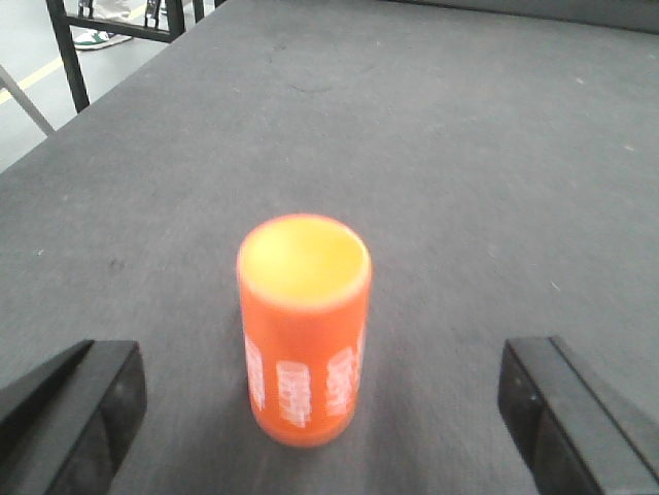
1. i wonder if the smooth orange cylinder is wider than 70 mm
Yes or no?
No.
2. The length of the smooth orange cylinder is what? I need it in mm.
88 mm.
